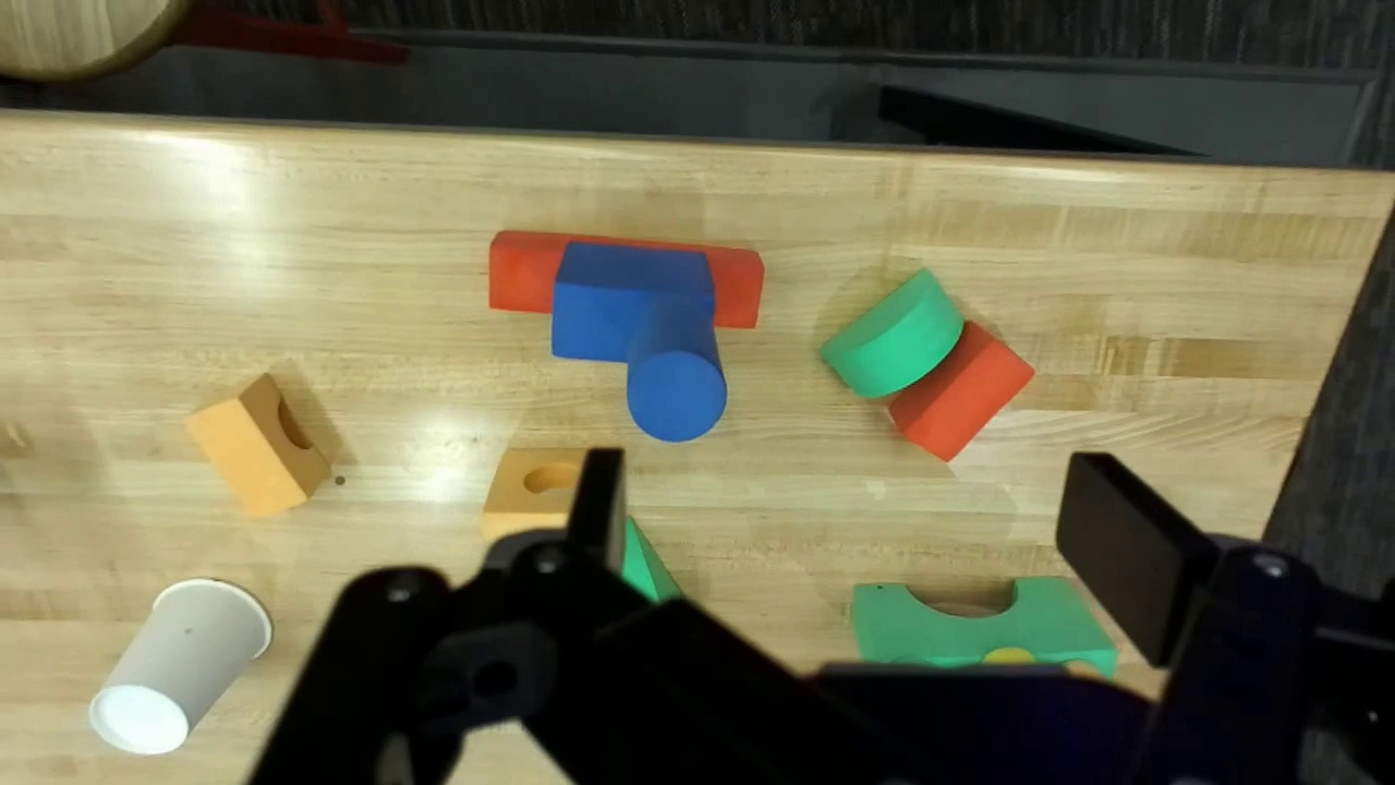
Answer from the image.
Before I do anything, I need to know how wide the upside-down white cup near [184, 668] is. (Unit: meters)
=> 0.07 meters
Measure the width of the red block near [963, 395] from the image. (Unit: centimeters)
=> 4 centimeters
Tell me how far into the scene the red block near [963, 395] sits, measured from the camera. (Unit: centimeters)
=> 47 centimeters
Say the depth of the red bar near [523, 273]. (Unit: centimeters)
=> 42 centimeters
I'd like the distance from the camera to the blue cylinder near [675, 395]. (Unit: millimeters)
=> 293 millimeters
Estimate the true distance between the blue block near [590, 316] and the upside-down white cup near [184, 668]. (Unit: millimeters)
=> 366 millimeters
